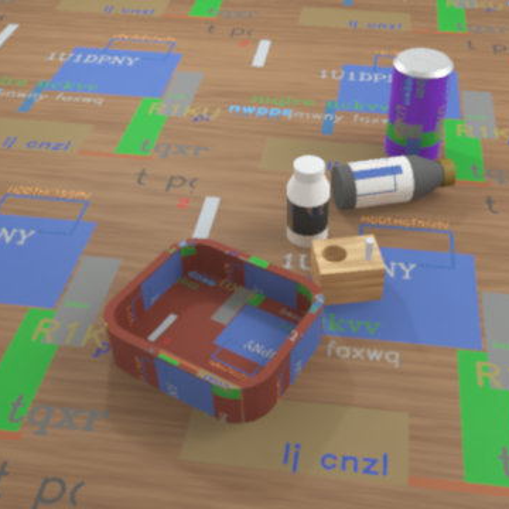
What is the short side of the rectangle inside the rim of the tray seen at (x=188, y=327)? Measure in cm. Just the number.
12.5

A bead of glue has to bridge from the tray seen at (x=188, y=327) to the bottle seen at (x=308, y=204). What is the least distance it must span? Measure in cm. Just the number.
8.0

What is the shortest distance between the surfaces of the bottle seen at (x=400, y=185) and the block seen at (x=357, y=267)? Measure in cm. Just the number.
7.7

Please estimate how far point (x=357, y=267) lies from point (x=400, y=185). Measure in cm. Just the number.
15.0

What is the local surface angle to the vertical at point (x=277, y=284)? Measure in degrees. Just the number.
0

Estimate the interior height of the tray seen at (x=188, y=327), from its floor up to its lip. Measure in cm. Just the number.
3.6

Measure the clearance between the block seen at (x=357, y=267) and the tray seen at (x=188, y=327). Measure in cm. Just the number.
1.5

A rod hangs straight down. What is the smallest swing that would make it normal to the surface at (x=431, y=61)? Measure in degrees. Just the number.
0

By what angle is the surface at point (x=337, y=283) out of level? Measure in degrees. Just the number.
90

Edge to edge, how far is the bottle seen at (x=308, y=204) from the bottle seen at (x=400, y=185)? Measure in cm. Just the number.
2.4

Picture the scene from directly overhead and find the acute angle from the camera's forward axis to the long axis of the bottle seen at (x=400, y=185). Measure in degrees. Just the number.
80

